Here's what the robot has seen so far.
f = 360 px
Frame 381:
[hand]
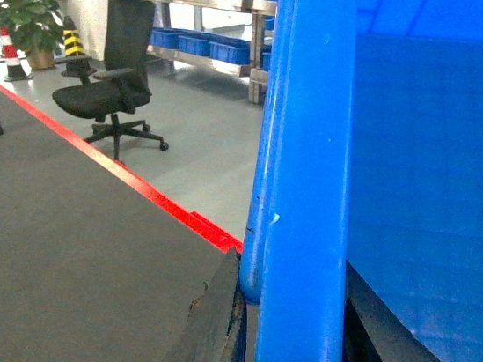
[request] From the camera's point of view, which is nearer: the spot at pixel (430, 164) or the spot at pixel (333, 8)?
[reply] The spot at pixel (333, 8) is nearer.
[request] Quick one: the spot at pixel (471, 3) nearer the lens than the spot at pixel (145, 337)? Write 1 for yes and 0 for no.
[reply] 1
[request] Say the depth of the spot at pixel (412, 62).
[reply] I'd estimate 0.251 meters.
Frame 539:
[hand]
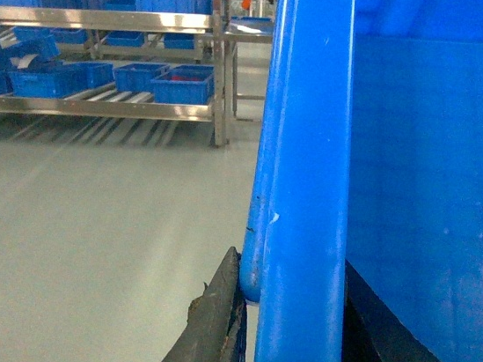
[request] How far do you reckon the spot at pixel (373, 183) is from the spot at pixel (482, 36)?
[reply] About 0.148 meters, straight-line.
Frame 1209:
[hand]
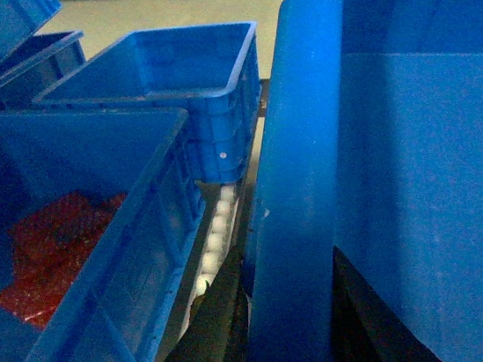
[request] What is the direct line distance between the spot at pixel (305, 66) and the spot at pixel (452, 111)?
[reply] Looks like 0.223 meters.
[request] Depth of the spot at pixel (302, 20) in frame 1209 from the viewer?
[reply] It's about 0.101 meters away.
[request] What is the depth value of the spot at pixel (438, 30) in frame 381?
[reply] Roughly 0.242 meters from the viewpoint.
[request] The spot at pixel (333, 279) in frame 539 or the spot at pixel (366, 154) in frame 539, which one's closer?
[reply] The spot at pixel (333, 279) in frame 539 is closer.
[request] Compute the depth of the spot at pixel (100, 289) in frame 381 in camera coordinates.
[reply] 0.526 meters or so.
